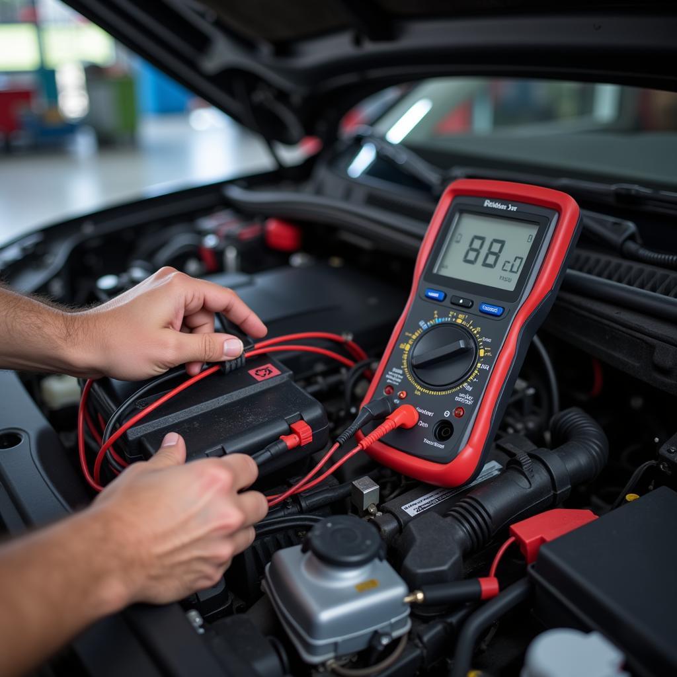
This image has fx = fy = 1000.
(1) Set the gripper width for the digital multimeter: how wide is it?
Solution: Roughly 8.1 centimetres.
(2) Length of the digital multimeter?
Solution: Roughly 19.9 centimetres.
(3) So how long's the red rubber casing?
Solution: Roughly 19.6 centimetres.
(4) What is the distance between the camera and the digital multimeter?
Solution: Roughly 64.6 centimetres.
